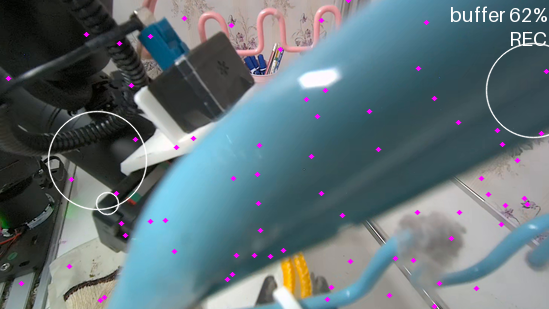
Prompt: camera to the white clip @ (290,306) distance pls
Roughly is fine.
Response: Somewhere near 8 cm.

